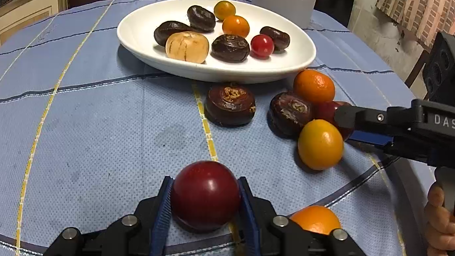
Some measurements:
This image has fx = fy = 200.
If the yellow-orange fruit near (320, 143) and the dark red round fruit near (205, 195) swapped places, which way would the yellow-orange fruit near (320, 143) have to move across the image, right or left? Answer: left
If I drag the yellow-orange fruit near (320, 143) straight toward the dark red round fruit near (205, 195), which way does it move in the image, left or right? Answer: left
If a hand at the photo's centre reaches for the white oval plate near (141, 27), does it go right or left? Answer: left
